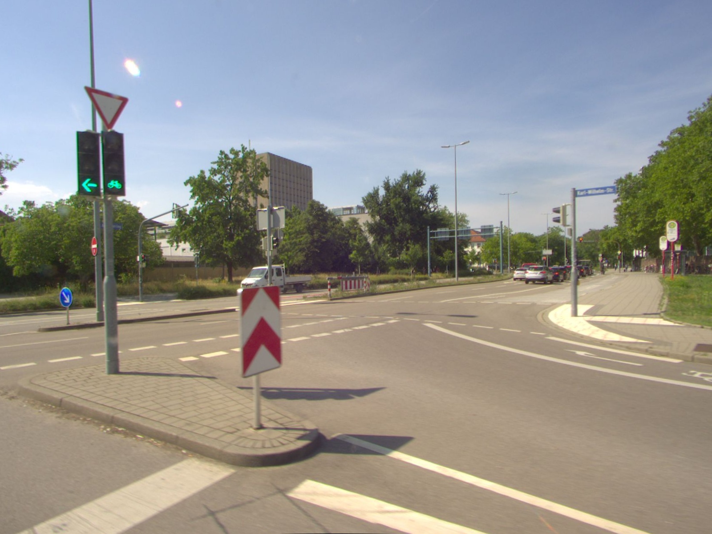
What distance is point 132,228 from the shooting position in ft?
104

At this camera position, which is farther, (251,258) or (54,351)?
(251,258)

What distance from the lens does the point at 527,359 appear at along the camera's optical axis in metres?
7.83

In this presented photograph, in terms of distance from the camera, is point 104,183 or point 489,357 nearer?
point 104,183

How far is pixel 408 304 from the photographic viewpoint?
18.1 metres

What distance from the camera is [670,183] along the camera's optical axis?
48353 millimetres

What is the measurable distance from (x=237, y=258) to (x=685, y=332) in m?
38.8

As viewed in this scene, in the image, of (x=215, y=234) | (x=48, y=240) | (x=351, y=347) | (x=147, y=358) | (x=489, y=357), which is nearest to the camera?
(x=147, y=358)

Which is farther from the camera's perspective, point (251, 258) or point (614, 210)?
point (614, 210)

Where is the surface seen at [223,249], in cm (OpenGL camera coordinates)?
(-1342, 165, -4358)

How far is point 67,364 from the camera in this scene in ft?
23.0

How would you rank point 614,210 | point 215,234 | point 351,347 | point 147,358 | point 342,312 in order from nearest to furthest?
point 147,358, point 351,347, point 342,312, point 215,234, point 614,210

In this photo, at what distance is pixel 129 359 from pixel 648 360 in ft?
29.9

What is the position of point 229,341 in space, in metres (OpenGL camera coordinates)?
(-2.74, -1.55, -9.33)

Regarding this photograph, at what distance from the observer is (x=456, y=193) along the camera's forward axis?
40.2 metres

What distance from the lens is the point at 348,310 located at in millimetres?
16468

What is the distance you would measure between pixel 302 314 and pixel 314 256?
46105mm

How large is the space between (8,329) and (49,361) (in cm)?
812

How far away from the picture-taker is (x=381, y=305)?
18.1 meters

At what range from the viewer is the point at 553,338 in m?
10.1

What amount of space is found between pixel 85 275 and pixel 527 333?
3461 centimetres

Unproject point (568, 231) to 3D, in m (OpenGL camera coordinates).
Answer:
(5.96, 0.96, -12.66)

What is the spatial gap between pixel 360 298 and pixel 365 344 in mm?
14407
